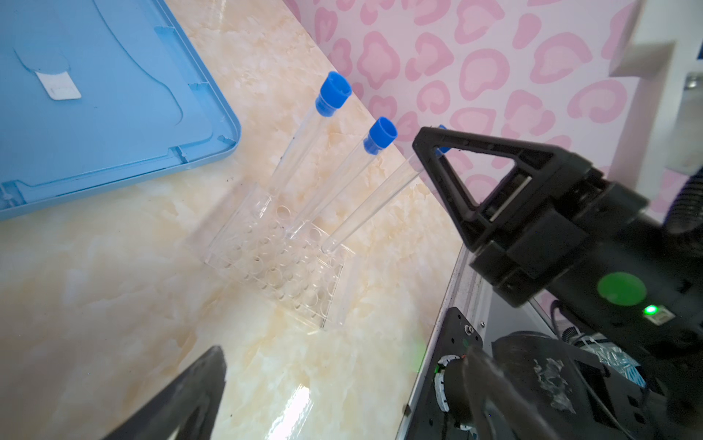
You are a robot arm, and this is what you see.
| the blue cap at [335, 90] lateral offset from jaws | Left by 0.2 centimetres |
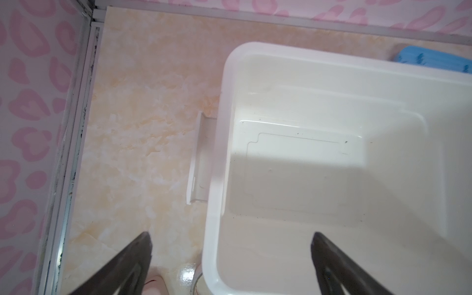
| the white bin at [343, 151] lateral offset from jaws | Right by 23.7 centimetres |
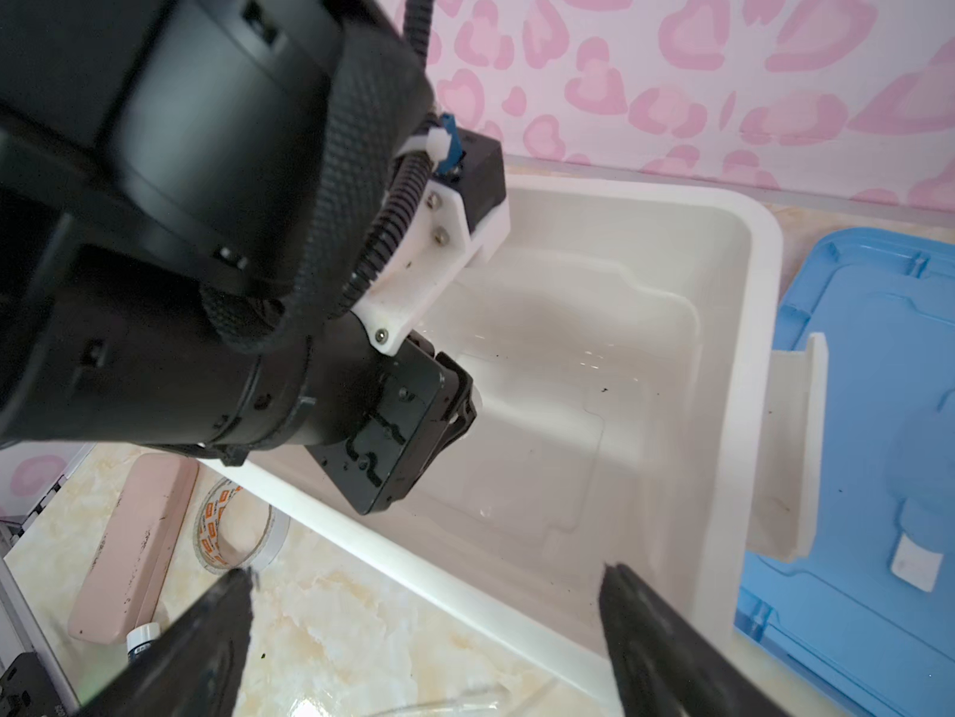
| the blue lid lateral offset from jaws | Right by 28.2 centimetres |
